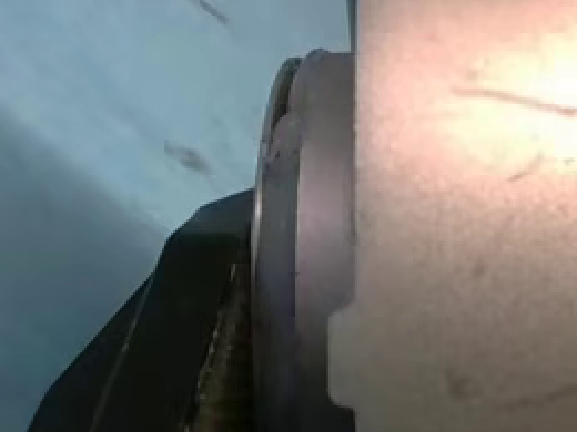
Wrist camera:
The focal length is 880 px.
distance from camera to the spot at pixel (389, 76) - 7 cm.
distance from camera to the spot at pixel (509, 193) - 6 cm.
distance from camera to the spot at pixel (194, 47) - 22 cm.
